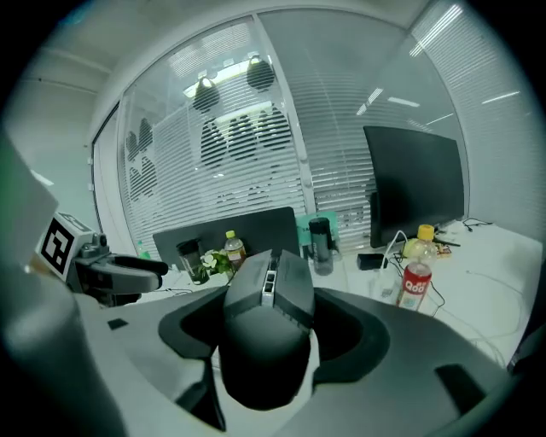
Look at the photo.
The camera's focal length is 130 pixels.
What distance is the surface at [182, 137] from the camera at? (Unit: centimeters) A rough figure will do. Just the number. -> 53
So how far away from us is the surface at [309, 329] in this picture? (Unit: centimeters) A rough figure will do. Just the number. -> 7
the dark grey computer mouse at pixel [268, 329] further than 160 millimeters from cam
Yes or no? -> No
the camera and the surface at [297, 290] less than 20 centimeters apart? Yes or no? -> Yes
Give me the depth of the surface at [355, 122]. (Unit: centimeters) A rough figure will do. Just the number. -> 40
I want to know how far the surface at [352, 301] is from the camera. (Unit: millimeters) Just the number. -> 69
